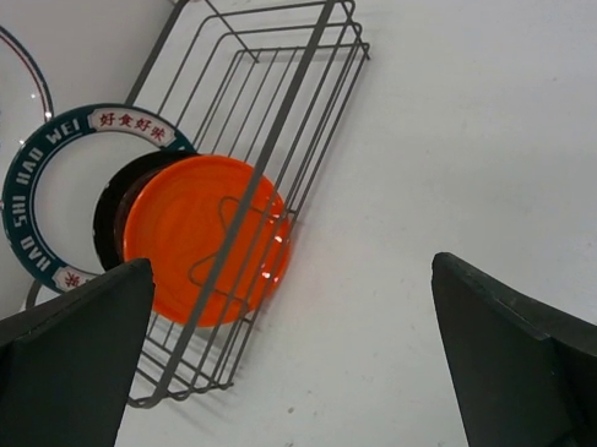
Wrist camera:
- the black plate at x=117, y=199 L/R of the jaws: left
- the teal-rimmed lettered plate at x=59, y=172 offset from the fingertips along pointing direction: 23 cm
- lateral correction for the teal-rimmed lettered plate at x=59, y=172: left by 23 cm
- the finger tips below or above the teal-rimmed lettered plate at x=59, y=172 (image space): below
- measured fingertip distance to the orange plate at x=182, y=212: 28 cm
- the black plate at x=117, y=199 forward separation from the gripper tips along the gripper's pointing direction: 20 cm
